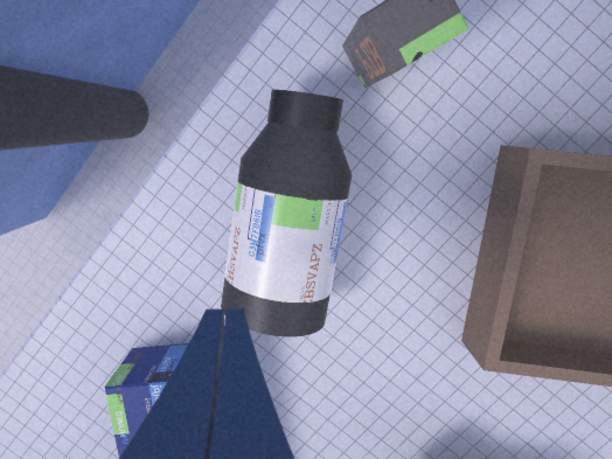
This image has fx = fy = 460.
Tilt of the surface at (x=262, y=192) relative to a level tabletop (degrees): 30°
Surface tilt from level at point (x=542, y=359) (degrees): 90°
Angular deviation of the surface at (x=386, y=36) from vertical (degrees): 90°
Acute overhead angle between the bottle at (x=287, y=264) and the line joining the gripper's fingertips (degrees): 82°
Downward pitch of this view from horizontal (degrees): 77°
